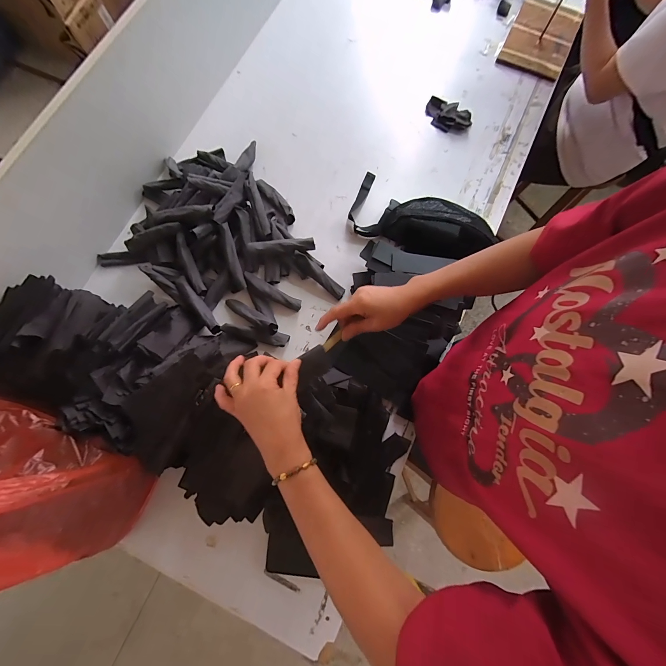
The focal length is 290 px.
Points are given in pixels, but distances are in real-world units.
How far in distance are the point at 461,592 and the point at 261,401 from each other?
10.58 inches

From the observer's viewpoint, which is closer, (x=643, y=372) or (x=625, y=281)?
(x=643, y=372)

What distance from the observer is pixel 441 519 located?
0.781 metres

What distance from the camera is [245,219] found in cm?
69.1

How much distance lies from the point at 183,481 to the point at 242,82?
3.883ft

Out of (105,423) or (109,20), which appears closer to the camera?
(105,423)

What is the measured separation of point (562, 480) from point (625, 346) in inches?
4.33

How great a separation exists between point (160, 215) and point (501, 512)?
0.816 metres

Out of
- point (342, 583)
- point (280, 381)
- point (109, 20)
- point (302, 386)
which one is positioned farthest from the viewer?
point (109, 20)

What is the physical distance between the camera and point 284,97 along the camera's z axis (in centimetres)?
102.0

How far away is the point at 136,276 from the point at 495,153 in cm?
101.2

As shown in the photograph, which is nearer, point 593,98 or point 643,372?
point 643,372

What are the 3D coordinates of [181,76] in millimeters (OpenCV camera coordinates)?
(-829, -1401, 1595)

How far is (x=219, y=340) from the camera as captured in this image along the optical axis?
0.668 metres

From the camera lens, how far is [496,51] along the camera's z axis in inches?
34.79

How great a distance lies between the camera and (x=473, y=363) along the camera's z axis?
39.7cm

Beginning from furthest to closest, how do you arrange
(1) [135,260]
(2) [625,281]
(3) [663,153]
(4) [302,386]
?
(3) [663,153] → (1) [135,260] → (4) [302,386] → (2) [625,281]

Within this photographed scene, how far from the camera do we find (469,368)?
403 mm

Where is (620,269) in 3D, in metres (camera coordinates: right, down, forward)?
(0.245, -0.055, 0.249)

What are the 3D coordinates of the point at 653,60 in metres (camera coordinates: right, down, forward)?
(0.690, -0.586, 0.629)

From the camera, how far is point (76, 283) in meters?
0.816

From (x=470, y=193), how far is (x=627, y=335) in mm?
725

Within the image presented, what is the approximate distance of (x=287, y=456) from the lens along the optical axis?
1.139ft
